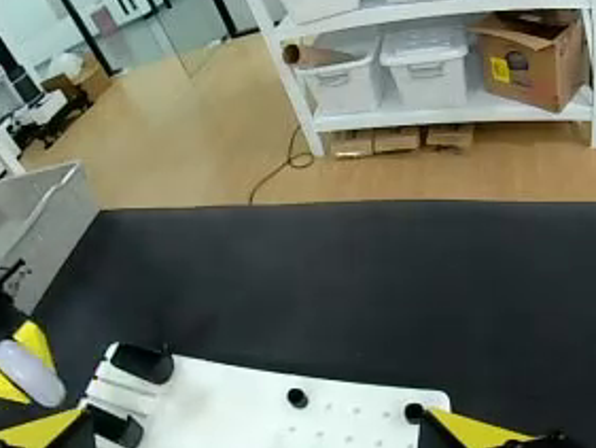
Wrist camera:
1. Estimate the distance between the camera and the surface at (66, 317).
roughly 17.6in
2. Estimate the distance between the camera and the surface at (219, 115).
roughly 98.9in
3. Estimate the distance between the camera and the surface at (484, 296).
roughly 11.9in
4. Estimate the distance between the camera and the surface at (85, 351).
roughly 15.7in
